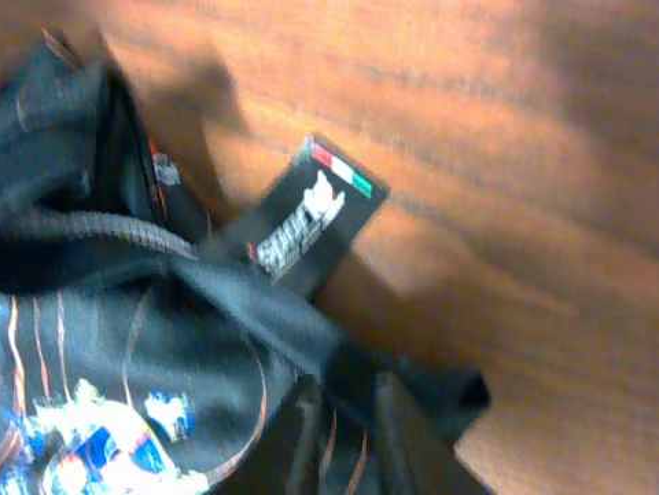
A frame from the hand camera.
<question>Going 0.015 m along the direction the fingers point: short of the black garment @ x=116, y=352 still? Yes or no?</question>
<answer>yes</answer>
<question>Does the black garment lie left or right of the jaws?</question>
<answer>left</answer>
